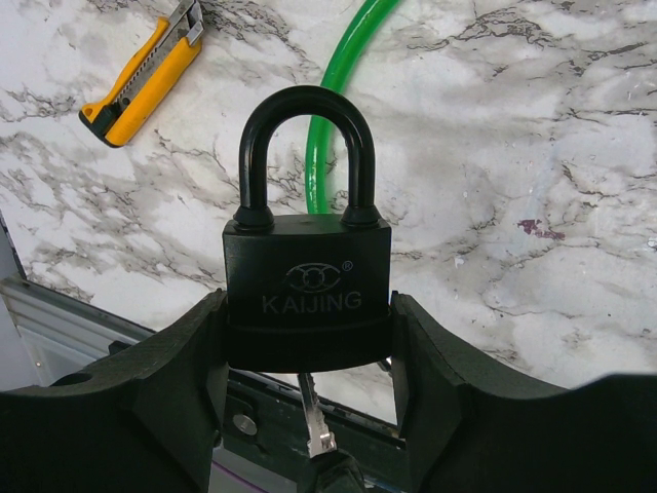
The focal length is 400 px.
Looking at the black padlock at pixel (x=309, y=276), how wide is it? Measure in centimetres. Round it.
I'd put it at 5 cm.

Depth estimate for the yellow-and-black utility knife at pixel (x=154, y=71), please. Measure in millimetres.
Depth: 264 mm.

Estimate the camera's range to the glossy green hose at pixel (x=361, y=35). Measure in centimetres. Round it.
About 21 cm from the camera.

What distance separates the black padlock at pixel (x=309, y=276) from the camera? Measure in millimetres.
121 mm or so.

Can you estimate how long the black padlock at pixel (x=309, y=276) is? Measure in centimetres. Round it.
It measures roughly 9 cm.

